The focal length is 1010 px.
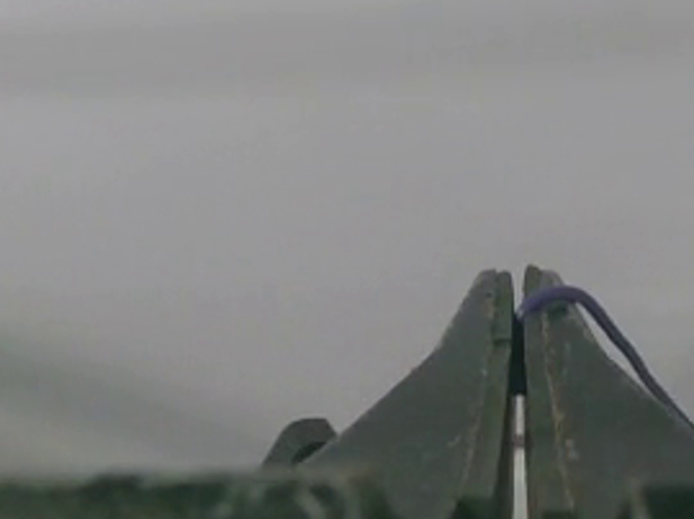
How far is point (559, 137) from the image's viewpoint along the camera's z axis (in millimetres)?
814

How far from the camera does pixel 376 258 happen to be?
832mm

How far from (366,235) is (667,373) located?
34.2 centimetres

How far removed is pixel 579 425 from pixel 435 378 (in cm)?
1.9

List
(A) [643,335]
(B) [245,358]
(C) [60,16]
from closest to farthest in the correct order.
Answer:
(C) [60,16]
(B) [245,358]
(A) [643,335]

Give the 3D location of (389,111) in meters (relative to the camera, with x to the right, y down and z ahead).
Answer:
(0.032, -0.114, 0.778)

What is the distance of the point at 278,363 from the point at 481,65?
29.8 centimetres

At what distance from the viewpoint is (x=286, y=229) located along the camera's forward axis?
80.7cm

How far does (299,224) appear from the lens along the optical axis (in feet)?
2.65

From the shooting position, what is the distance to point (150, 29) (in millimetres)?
721

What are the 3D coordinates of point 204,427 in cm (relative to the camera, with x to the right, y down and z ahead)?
(-11.6, 13.8, 87.4)

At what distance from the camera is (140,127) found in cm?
75.2

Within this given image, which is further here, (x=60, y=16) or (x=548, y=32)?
(x=548, y=32)

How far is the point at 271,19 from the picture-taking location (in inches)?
28.80

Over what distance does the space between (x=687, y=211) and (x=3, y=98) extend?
1.844 ft

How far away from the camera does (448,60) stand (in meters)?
0.77

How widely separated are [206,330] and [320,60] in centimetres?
23.7

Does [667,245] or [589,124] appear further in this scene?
[667,245]

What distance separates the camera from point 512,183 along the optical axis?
0.82 meters

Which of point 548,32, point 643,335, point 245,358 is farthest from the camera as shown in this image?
point 643,335

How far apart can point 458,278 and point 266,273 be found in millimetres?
161

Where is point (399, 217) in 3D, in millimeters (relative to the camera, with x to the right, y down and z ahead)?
(42, -34, 819)
